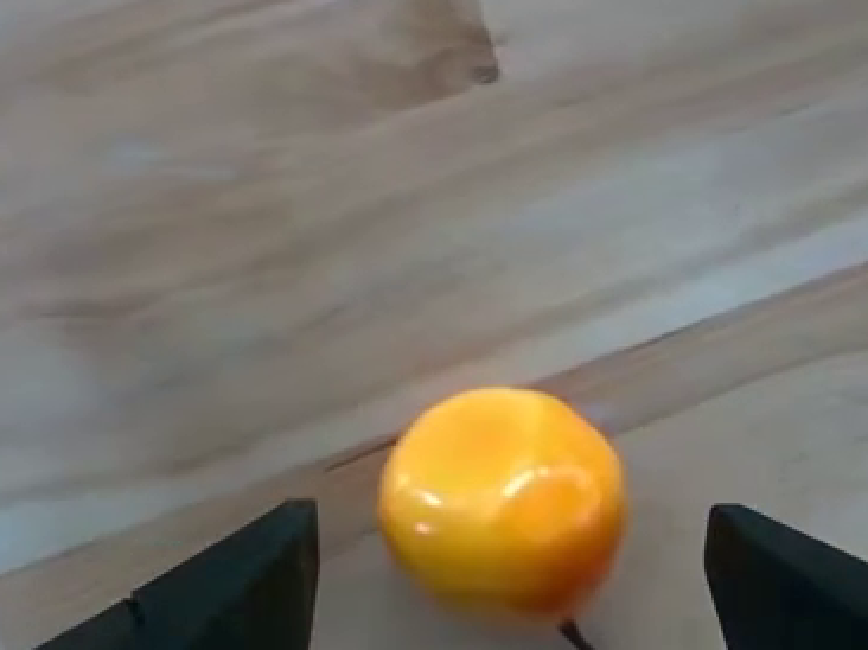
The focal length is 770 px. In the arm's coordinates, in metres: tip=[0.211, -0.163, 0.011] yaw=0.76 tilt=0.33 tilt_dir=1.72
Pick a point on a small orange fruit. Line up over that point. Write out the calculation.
Small orange fruit: at (506, 499)
Where the gripper would land: (510, 538)
Error right in the picture ≈ -0.005 m
Error up in the picture ≈ 0.009 m
Picture right, in the arm's axes = (cos(yaw), sin(yaw)) = (cos(0.76), sin(0.76)) = (0.725, 0.689)
Picture up, in the arm's axes = (-sin(yaw), cos(yaw)) = (-0.689, 0.725)
Move = error right × picture right + error up × picture up = -0.005 × (0.725, 0.689) + 0.009 × (-0.689, 0.725) = (-0.010, 0.003) m
Goal = tip + move = (0.211, -0.163) + (-0.010, 0.003) = (0.201, -0.160) m
Length of the move = √((-0.010)² + 0.003²) = 0.010 m
Lined up before the move (within 0.02 m)? 0.010 < 0.02, so yes
